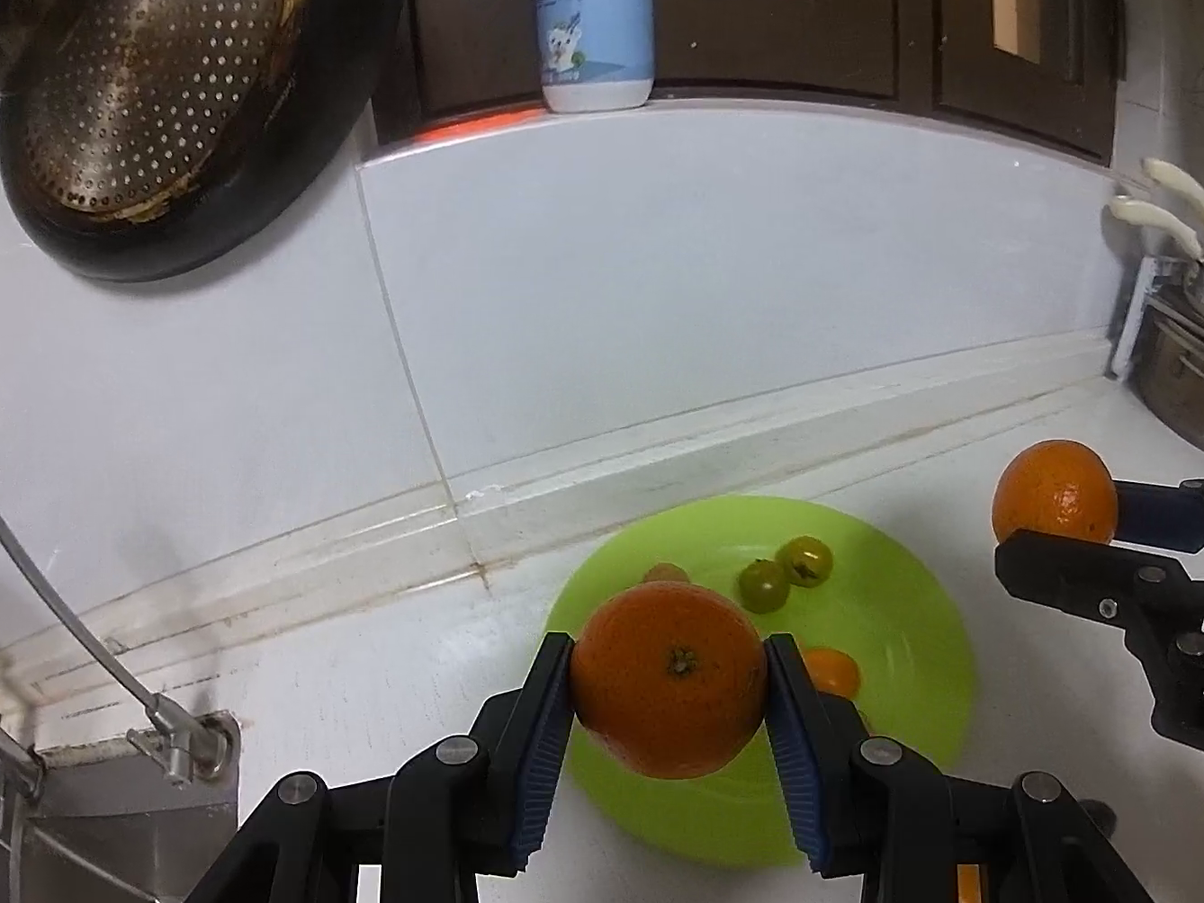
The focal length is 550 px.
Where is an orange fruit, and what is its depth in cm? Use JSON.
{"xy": [666, 666], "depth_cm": 9.8}
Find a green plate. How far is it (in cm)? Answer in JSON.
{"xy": [881, 609], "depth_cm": 28.1}
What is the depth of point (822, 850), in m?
0.07
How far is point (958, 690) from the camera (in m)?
0.23
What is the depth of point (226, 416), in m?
0.22
